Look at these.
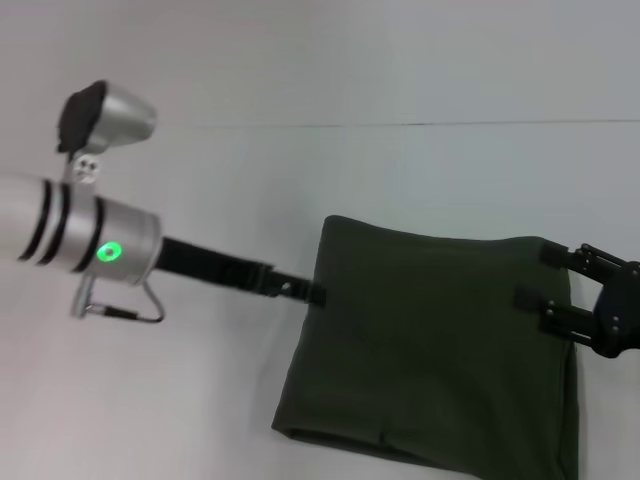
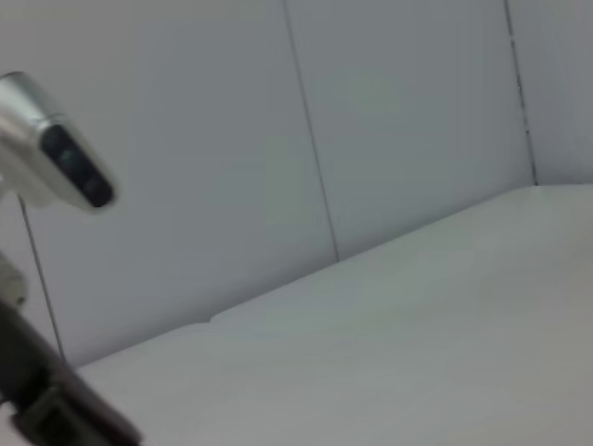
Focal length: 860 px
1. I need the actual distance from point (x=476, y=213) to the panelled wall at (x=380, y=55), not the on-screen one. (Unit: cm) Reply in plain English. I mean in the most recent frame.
About 26.0 cm apart.
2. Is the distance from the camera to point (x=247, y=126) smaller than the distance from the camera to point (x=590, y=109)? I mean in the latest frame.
yes
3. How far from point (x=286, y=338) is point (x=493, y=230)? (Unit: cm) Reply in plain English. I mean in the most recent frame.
Estimated: 36.7 cm.
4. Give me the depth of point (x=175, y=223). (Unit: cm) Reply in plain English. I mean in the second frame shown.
Close to 100.3 cm.
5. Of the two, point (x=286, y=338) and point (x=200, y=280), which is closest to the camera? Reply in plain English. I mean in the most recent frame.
Point (x=286, y=338) is the nearer one.
